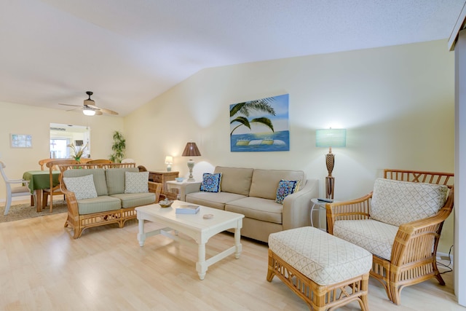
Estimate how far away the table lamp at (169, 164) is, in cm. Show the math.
Endpoints: (169, 155), (168, 171)
Real size ≈ 39.1 cm
Size in the image = √((169 - 168)² + (171 - 155)²) = 16 px
Focal length ≈ 210 px
Distance from the camera = focal length × real size / size in the image = 210 × 39.1 / 16 = 513.2 cm
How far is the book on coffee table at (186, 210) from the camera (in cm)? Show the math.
Endpoints: (175, 209), (199, 209)
Real size ≈ 27.7 cm
Size in the image = 199 - 175 = 24 px
Distance from the camera = focal length × real size / size in the image = 210 × 27.7 / 24 = 242.4 cm
